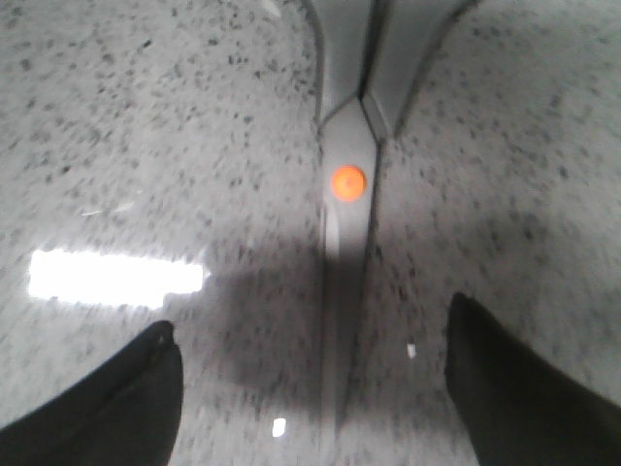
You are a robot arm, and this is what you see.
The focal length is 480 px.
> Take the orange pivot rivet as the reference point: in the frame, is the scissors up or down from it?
up
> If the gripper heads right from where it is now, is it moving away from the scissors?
nope
